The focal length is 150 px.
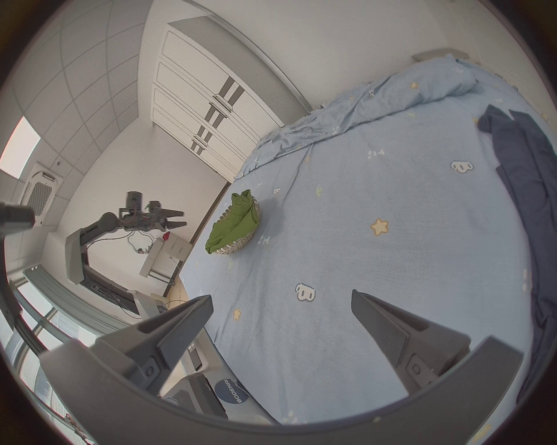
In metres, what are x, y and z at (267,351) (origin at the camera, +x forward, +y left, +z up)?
(0.260, 0.021, -0.275)

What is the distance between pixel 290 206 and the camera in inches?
19.85

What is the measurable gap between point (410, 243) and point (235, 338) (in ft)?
1.49

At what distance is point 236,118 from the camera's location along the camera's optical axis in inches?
51.28

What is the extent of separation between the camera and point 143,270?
88.78 inches

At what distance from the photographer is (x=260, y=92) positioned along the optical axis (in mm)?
1042

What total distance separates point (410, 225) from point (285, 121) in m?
1.37

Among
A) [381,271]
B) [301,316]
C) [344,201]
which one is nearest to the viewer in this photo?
[381,271]

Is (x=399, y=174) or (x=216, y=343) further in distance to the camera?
(x=216, y=343)

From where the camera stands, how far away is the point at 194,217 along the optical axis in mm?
3001

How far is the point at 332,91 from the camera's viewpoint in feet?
3.78

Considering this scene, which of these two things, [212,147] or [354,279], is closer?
[354,279]

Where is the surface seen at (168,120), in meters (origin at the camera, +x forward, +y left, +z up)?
(1.555, 1.533, 1.438)

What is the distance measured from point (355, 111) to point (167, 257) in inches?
146.39

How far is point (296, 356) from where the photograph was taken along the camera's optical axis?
0.724 feet

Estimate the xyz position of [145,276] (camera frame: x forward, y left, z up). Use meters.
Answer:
(2.277, 2.629, -1.063)

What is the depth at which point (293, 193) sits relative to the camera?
0.54 metres

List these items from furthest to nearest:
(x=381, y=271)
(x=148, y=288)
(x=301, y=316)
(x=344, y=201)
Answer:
(x=148, y=288), (x=344, y=201), (x=301, y=316), (x=381, y=271)

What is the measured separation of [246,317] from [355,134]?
0.70m

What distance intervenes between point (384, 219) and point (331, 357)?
0.27 m

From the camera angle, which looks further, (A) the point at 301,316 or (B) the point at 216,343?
(B) the point at 216,343

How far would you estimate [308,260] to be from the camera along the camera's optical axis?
0.34 meters

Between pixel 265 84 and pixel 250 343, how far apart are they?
1750mm
